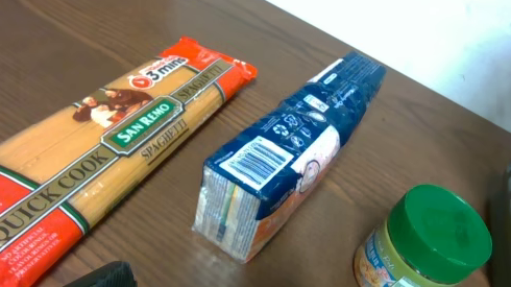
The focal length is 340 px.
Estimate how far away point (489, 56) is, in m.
0.513
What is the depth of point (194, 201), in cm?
27.4
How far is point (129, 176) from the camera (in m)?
0.245
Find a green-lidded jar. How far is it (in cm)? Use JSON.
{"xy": [419, 254], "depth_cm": 21.5}
